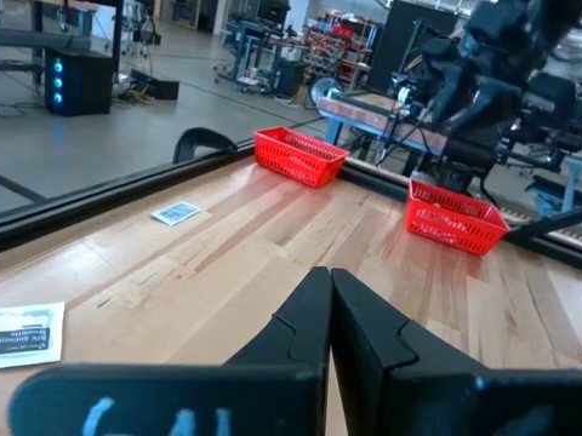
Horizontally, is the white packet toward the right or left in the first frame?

Left

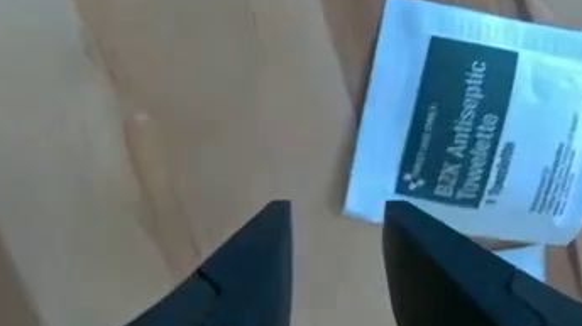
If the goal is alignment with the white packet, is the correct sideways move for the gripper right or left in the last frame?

Right

